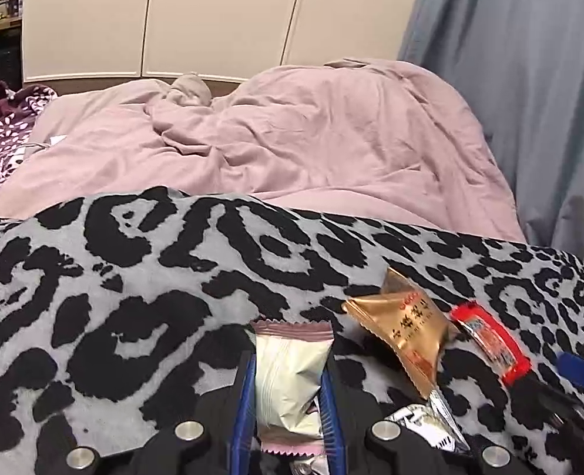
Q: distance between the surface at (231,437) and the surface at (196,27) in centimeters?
117.3
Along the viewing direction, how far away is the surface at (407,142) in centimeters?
71.4
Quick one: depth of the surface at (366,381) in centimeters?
17.9
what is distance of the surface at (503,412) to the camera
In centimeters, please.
17.8
